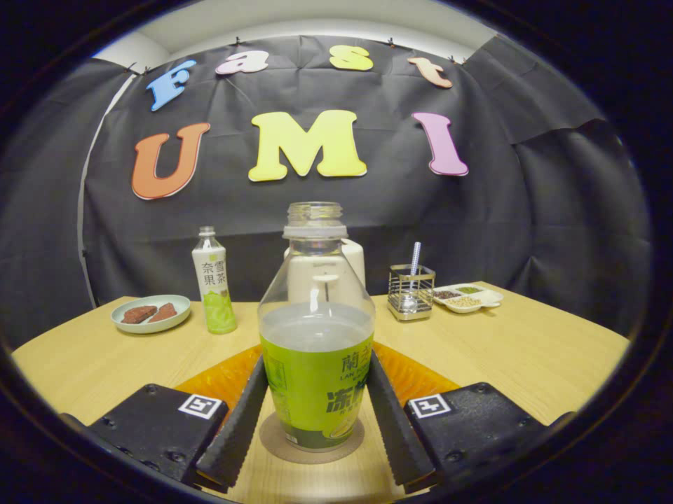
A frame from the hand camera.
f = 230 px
I'd like to know which is nearer the camera: the divided snack dish at pixel (469, 297) or the slimmer capped bottle at pixel (214, 283). Reply in plain English.
=> The slimmer capped bottle, it seems.
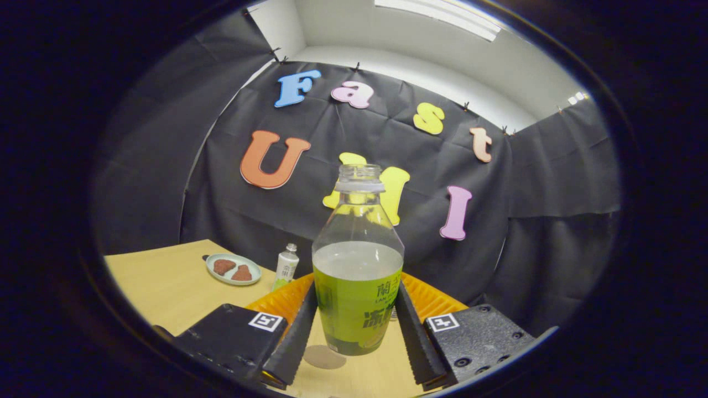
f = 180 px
I'd like to know which is nearer the camera: the bottle at pixel (358, 265) or the surface at (406, 264). Reply in plain English.
=> The bottle at pixel (358, 265), it seems.
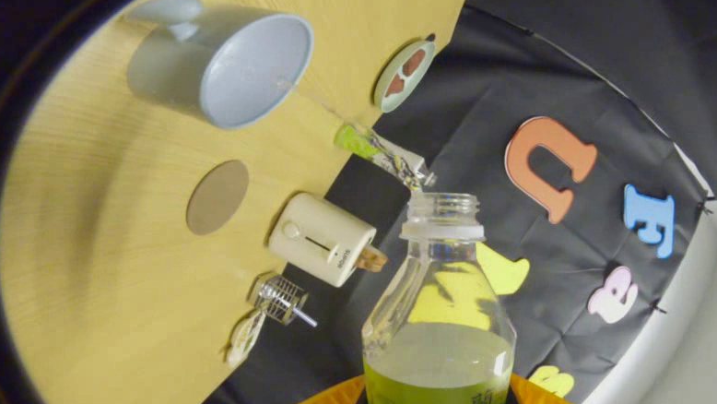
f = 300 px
I'd like to know which is nearer the camera: the surface at (631, 121) or the round patterned disc at pixel (402, 76). Reply in plain English.
=> The round patterned disc at pixel (402, 76), it seems.
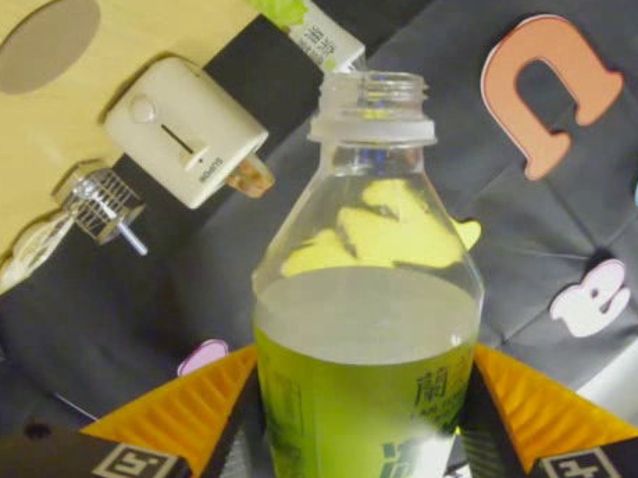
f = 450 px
I'd like to know which is nearer the camera: the surface at (173, 213) or the round brown coaster at pixel (45, 42). Reply in plain English.
=> The round brown coaster at pixel (45, 42), it seems.
